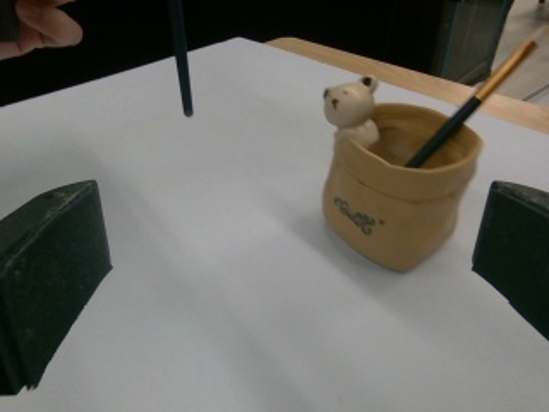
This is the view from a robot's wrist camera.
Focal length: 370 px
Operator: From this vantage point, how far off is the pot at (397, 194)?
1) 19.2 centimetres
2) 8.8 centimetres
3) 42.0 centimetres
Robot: 1)
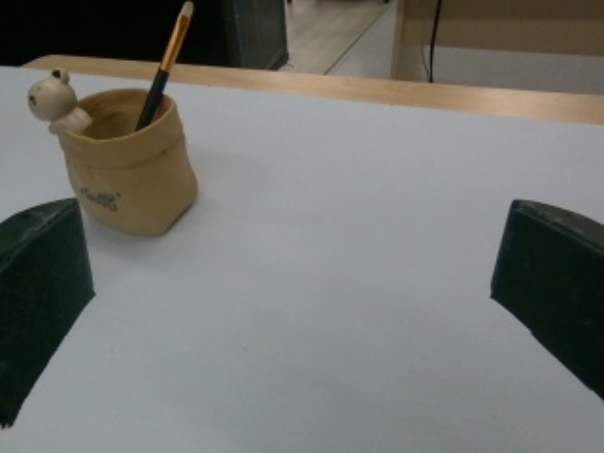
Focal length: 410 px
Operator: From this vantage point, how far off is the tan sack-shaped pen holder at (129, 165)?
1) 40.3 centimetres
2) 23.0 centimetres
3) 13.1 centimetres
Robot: 2)
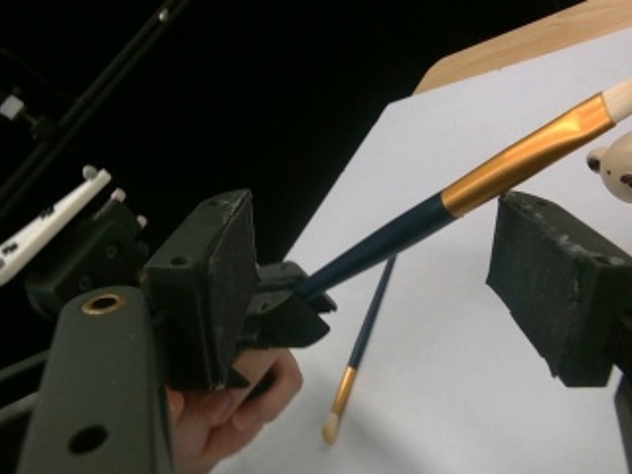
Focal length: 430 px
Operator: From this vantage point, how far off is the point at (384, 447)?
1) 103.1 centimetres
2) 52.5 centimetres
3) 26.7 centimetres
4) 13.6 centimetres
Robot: 3)
